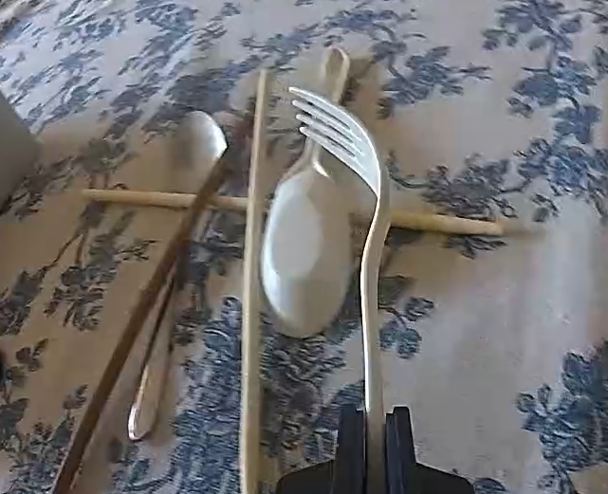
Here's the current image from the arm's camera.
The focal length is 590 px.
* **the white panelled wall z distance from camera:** No white panelled wall in view.
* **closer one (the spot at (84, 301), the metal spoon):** The metal spoon.
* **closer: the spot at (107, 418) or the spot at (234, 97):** The spot at (107, 418).
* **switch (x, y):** Not found.
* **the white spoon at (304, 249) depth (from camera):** 19 cm.
